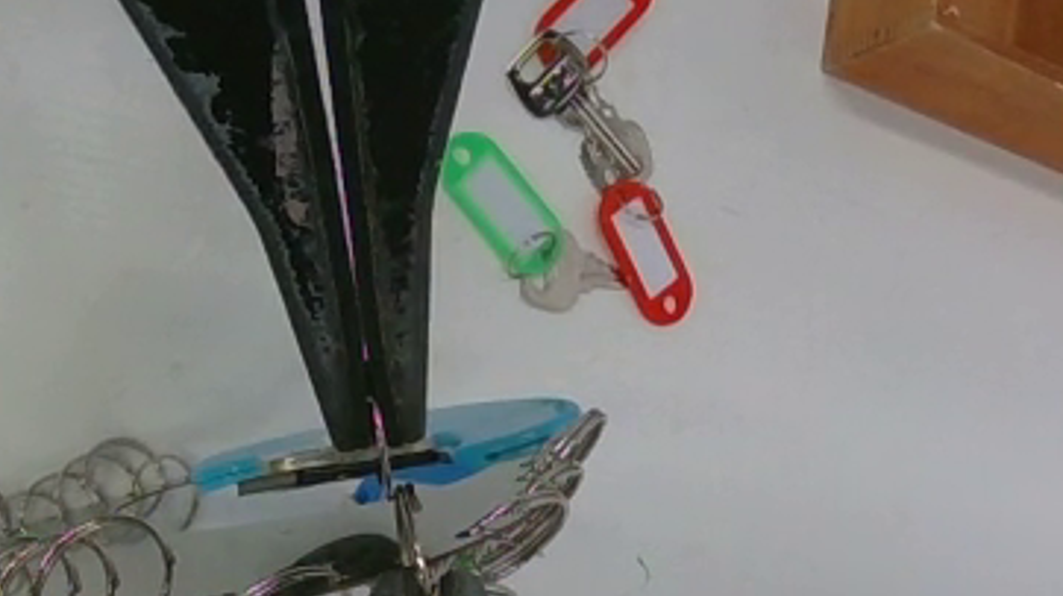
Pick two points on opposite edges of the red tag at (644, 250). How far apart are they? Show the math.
Actual span ~ 4.7 cm
Edge pixels: (618, 183), (673, 322)
Span in pixels = sqrt((673 - 618)**2 + (322 - 183)**2) = 149 px
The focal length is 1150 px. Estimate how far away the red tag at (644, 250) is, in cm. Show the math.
Depth = focal length * actual span / span in pixels = 1150 * 4.7 / 149 = 36.3 cm
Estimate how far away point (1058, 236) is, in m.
0.45
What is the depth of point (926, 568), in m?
0.42
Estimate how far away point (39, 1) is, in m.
0.29
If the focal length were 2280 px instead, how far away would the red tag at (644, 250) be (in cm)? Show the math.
Depth = focal length * actual span / span in pixels = 2280 * 4.7 / 149 = 71.9 cm
